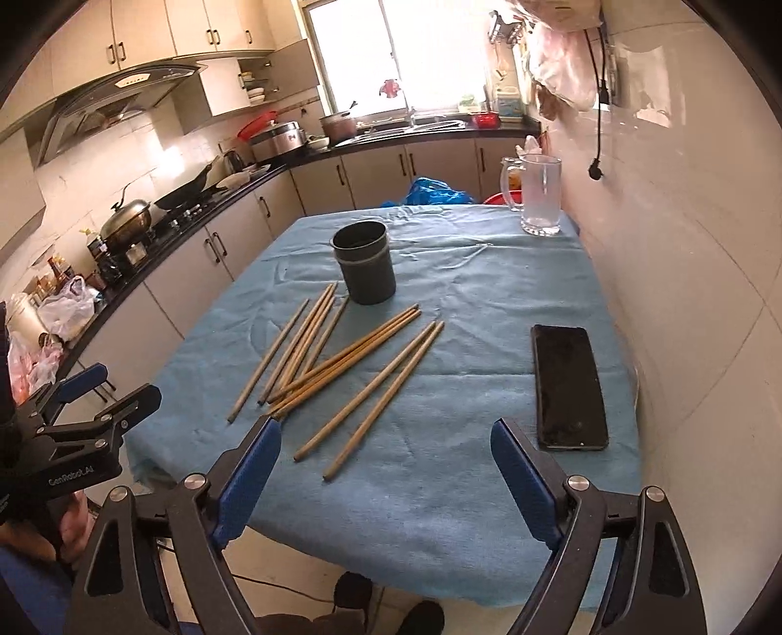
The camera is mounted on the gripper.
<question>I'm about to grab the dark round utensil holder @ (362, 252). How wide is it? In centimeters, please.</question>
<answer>7.0</answer>
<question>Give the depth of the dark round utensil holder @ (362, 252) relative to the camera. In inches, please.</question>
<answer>14.9</answer>
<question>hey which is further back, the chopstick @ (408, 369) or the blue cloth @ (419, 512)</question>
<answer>chopstick</answer>
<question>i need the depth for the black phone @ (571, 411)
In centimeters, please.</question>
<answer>25.0</answer>
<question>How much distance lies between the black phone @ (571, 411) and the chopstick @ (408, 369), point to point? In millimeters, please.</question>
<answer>184</answer>
